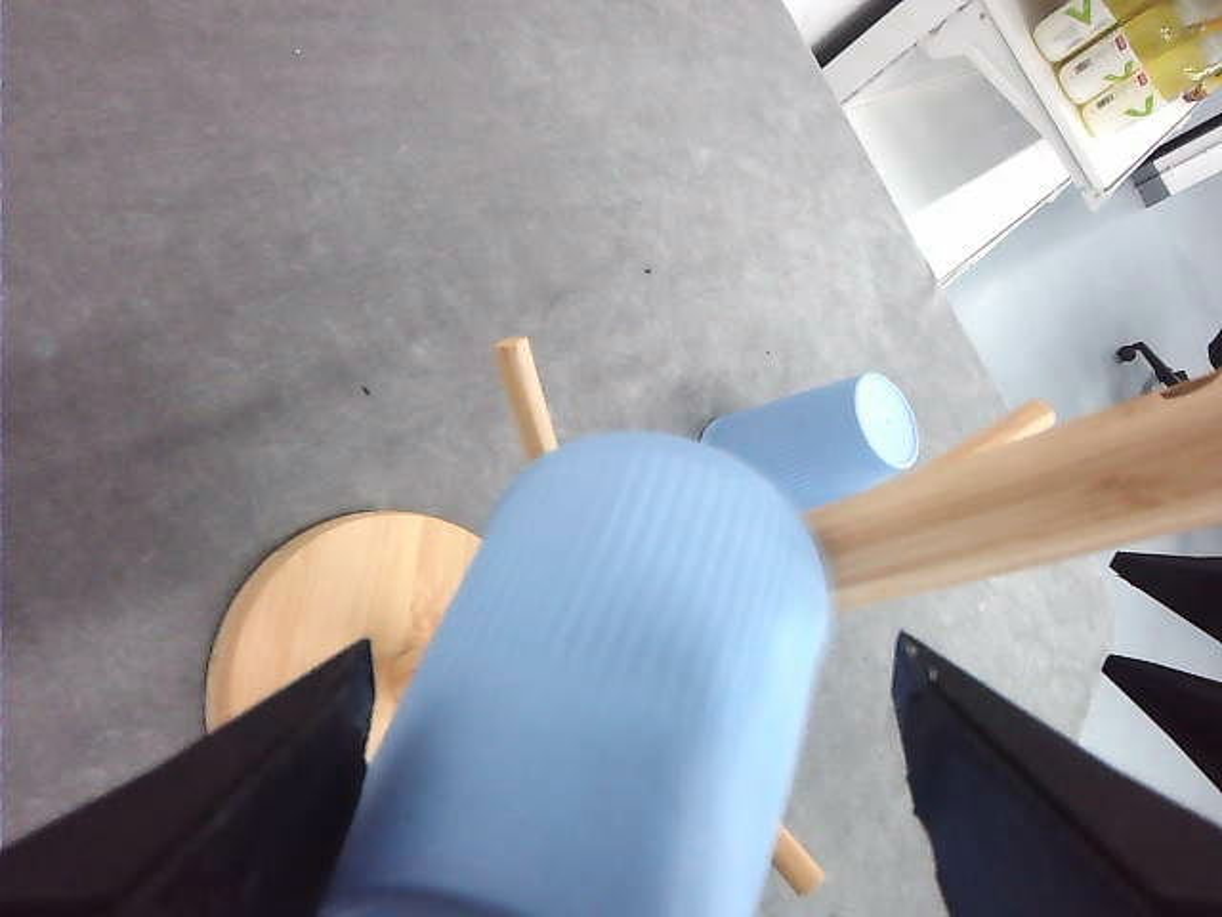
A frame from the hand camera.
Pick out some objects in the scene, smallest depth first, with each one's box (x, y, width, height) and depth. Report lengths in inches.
1. wooden dowel: [808, 376, 414, 233], 5.9 in
2. wooden dowel: [920, 399, 136, 71], 8.2 in
3. wooden dowel: [771, 827, 54, 67], 8.9 in
4. wooden dowel: [495, 336, 63, 124], 9.6 in
5. round wooden disc: [204, 512, 275, 245], 14.4 in
6. white shelf: [980, 0, 211, 203], 54.5 in

